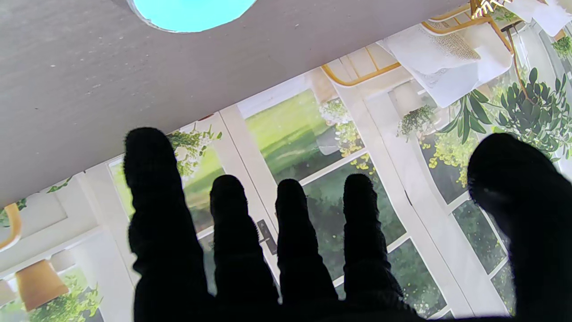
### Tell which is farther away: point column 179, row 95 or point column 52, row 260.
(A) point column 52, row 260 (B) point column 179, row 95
A

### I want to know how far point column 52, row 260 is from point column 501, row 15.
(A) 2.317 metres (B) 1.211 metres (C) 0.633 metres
B

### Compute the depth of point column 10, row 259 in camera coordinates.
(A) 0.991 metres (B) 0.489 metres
B

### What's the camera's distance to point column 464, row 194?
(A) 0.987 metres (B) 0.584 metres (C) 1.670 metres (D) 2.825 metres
B

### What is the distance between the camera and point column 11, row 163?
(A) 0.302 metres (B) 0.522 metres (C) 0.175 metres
A

